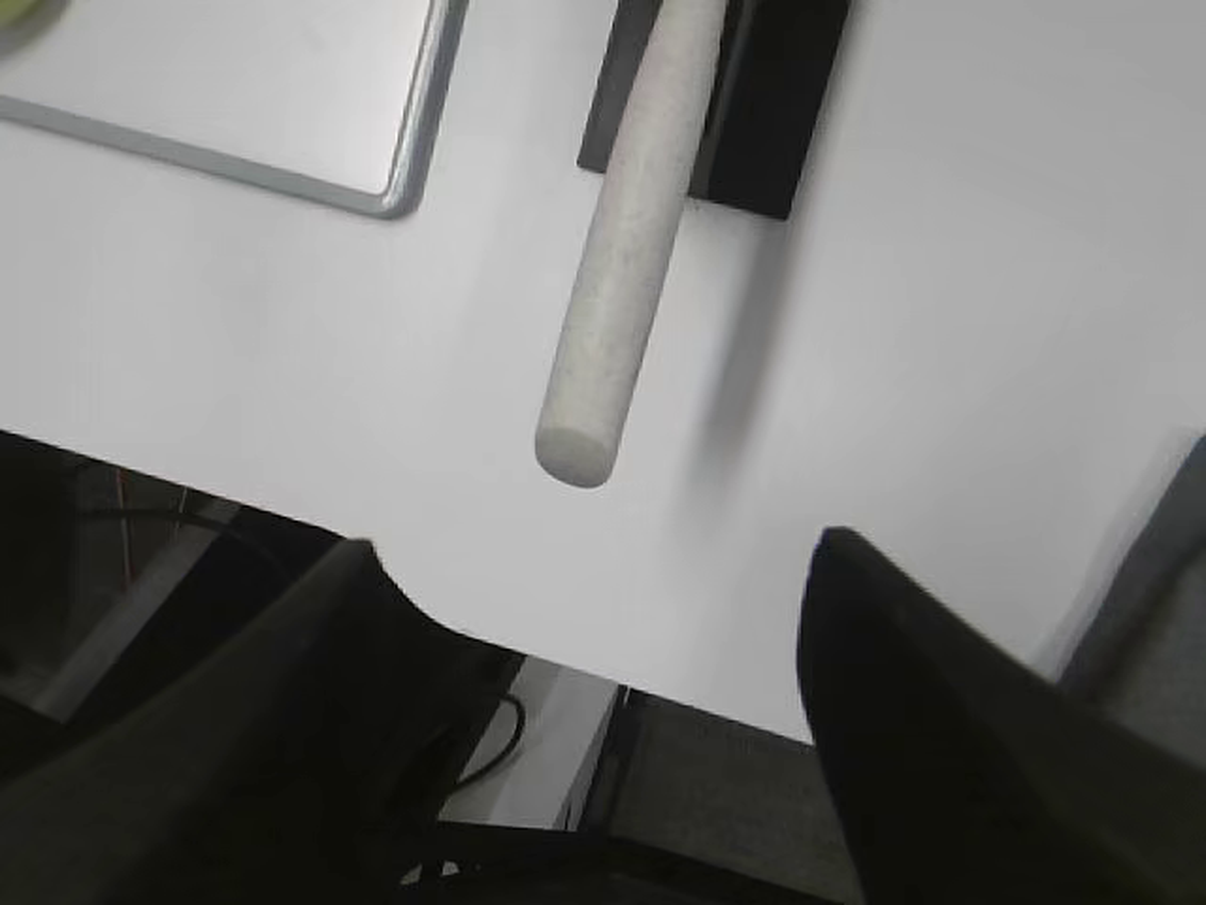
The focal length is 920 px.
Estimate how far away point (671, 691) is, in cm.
35.4
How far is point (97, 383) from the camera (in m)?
0.362
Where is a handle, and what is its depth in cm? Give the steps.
Pixel: (637, 212)
Edge pixels: (590, 226), (672, 249)
Apparent span = √((672 - 590)² + (249 - 226)²) = 85 px
Physical span ≈ 1.8 cm
Depth = focal length · physical span / apparent span = 920 · 1.8 / 85 = 19.5 cm
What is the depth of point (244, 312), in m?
0.353
